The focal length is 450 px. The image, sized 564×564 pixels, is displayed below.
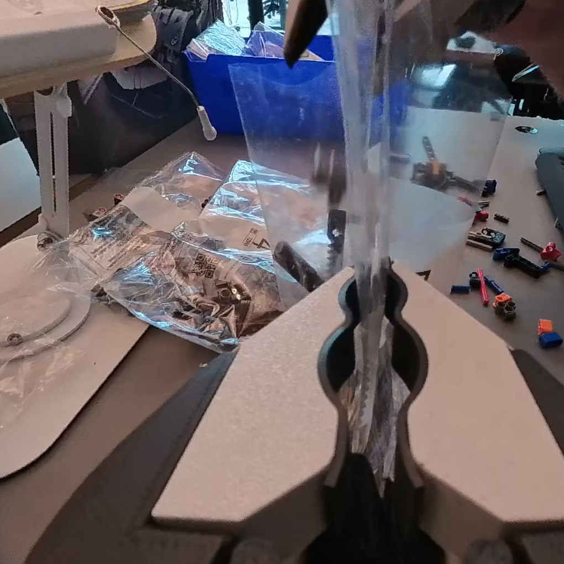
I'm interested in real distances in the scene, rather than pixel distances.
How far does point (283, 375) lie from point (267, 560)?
0.121 ft

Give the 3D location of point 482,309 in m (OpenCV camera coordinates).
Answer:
(0.162, 0.023, 0.322)

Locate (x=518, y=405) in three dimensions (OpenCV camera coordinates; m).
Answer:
(0.044, 0.023, 0.072)

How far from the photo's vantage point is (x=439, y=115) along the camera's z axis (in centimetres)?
14.8

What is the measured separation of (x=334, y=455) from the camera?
70 mm

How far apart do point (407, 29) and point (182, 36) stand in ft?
2.17

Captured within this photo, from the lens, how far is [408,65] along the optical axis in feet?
0.40

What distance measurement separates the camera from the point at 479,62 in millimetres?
182

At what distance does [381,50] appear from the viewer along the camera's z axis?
4.01 inches

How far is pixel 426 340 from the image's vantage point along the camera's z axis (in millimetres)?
93

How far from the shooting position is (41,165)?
365mm

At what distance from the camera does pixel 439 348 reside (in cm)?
8.9

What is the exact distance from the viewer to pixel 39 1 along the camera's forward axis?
0.29 meters

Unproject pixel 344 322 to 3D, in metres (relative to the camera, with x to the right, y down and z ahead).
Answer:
(0.017, 0.010, 0.103)
